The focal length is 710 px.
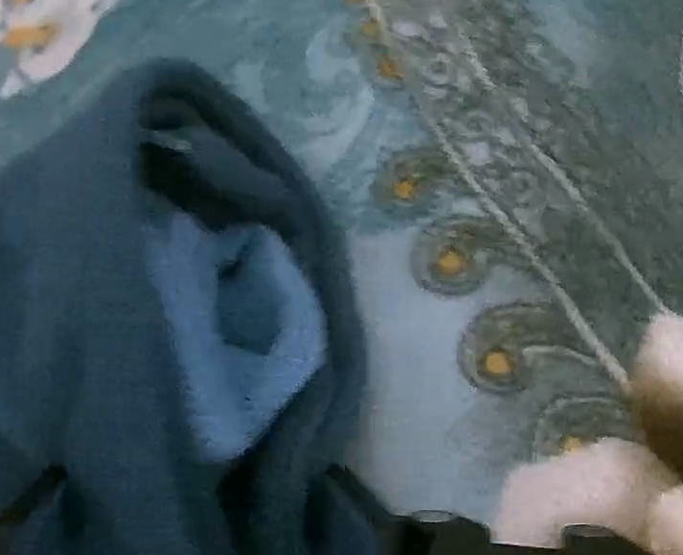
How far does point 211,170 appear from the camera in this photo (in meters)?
0.14

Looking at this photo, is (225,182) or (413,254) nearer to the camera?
(225,182)

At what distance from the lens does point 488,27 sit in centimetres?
19.4

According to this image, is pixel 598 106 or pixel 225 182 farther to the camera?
pixel 598 106

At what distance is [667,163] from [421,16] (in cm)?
8.5

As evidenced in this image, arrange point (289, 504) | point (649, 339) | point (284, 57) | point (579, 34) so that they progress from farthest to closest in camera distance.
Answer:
point (284, 57) > point (579, 34) > point (649, 339) > point (289, 504)

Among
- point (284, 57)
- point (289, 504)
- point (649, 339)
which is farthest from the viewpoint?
point (284, 57)

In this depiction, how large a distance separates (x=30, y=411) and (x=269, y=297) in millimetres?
50

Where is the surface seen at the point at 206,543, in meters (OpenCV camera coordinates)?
(-0.021, 0.043, 0.110)

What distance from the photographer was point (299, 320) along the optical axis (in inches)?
5.41

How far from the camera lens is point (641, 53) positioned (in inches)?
6.76

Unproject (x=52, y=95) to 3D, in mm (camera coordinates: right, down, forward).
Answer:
(-121, -80, 282)

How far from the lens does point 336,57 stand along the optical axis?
215 mm

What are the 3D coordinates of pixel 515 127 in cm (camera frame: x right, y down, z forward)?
(4.7, -3.9, 18.4)

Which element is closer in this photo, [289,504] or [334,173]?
[289,504]

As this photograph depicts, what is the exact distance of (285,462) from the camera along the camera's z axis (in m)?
0.13

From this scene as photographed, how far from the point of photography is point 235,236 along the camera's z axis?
140 millimetres

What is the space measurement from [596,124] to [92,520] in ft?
0.49

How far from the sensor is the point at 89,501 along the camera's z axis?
0.366ft

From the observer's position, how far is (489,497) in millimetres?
163

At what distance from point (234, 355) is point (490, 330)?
0.241 ft

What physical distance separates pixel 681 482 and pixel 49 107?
267mm

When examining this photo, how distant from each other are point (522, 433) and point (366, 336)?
0.05m
